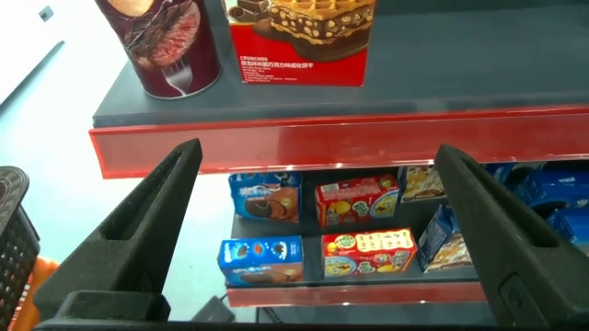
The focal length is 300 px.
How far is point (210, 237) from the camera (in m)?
1.180
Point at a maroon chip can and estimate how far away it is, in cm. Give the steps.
Position in the image: (162, 27)
Endpoints: (126, 51), (210, 31)
Apparent size = sqrt((210 - 126)**2 + (51 - 31)**2) = 86 px
Actual size ~ 6.0 cm
Depth = focal length * actual size / apparent size = 300 * 6.0 / 86 = 20.9 cm
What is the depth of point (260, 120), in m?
0.220
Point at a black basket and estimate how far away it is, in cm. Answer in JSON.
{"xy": [19, 237], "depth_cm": 27.9}
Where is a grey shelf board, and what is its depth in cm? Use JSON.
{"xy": [465, 55], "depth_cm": 25.0}
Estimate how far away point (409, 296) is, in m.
0.550
